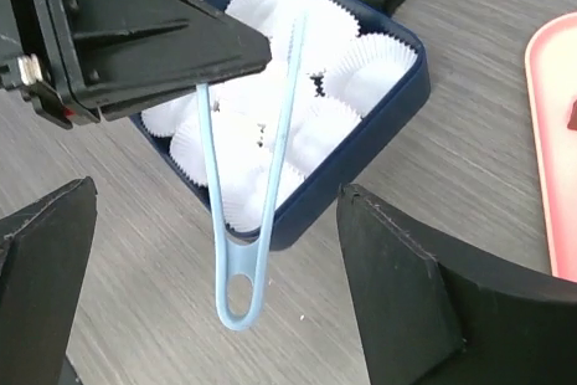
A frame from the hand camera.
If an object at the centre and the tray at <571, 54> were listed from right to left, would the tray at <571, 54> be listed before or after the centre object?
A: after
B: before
B
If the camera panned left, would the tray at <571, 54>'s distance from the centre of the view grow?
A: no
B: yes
B
